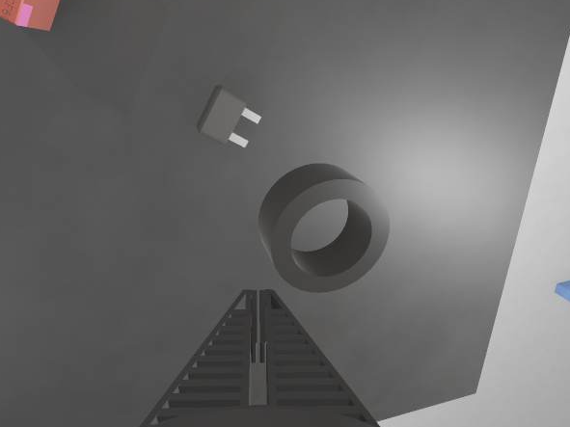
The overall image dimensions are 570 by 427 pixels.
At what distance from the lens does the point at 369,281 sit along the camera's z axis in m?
0.421

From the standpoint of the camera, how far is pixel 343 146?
1.132ft

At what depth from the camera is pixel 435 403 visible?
0.554m

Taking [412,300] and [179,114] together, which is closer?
[179,114]

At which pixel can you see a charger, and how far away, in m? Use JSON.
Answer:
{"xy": [224, 117], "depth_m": 0.280}

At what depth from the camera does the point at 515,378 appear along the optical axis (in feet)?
7.522

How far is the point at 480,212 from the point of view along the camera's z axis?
42.7 cm

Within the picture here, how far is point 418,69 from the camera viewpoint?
0.336 meters

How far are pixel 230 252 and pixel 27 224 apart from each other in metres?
0.174

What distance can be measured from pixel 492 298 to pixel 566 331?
7.516 ft

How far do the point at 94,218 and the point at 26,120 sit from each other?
8.9 cm

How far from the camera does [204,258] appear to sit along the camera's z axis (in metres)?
0.349

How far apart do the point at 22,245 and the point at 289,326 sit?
29.1 cm

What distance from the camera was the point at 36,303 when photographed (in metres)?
0.317

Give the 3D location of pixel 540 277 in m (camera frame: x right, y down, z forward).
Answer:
(1.310, 0.328, 1.968)

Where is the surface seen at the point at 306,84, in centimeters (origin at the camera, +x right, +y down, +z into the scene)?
(1.7, -10.9, 31.2)

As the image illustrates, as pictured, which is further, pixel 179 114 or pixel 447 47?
pixel 447 47
